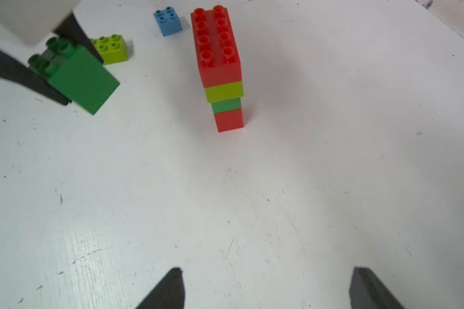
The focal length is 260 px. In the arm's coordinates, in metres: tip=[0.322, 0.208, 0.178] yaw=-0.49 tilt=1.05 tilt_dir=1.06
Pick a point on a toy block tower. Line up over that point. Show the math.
Toy block tower: at (221, 70)
Spot straight below the gripper: (260, 305)
Offset right in the image ≈ -0.035 m
Offset up in the image ≈ 0.144 m
Image right, in the arm's axes = (cos(yaw), sin(yaw)) = (cos(-0.49), sin(-0.49)) = (0.882, -0.471)
Image up, in the arm's axes = (-sin(yaw), cos(yaw)) = (0.471, 0.882)
Move = offset right * image right + offset up * image up = -0.035 * (0.882, -0.471) + 0.144 * (0.471, 0.882) = (0.037, 0.143) m
Target = tip + move = (0.322, 0.208) + (0.037, 0.143) = (0.359, 0.351) m
Length of the move = sqrt(0.037^2 + 0.143^2) = 0.148 m
Lined up before the move (within 0.02 m)? 0.148 >= 0.02, so no
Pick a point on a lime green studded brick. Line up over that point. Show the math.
Lime green studded brick: at (111, 49)
Spot straight below the gripper: (260, 305)
Offset right in the image ≈ -0.212 m
Offset up in the image ≈ 0.281 m
Image right, in the arm's axes = (cos(yaw), sin(yaw)) = (cos(-0.49), sin(-0.49)) = (0.882, -0.471)
Image up, in the arm's axes = (-sin(yaw), cos(yaw)) = (0.471, 0.882)
Move = offset right * image right + offset up * image up = -0.212 * (0.882, -0.471) + 0.281 * (0.471, 0.882) = (-0.055, 0.348) m
Target = tip + move = (0.322, 0.208) + (-0.055, 0.348) = (0.267, 0.556) m
Length of the move = sqrt((-0.055)^2 + 0.348^2) = 0.352 m
Lined up before the move (within 0.02 m)? 0.352 >= 0.02, so no
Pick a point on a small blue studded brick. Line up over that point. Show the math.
Small blue studded brick: at (168, 21)
Spot straight below the gripper: (260, 305)
Offset right in the image ≈ -0.145 m
Offset up in the image ≈ 0.341 m
Image right, in the arm's axes = (cos(yaw), sin(yaw)) = (cos(-0.49), sin(-0.49)) = (0.882, -0.471)
Image up, in the arm's axes = (-sin(yaw), cos(yaw)) = (0.471, 0.882)
Move = offset right * image right + offset up * image up = -0.145 * (0.882, -0.471) + 0.341 * (0.471, 0.882) = (0.033, 0.369) m
Target = tip + move = (0.322, 0.208) + (0.033, 0.369) = (0.355, 0.577) m
Length of the move = sqrt(0.033^2 + 0.369^2) = 0.370 m
Lined up before the move (within 0.02 m)? 0.370 >= 0.02, so no
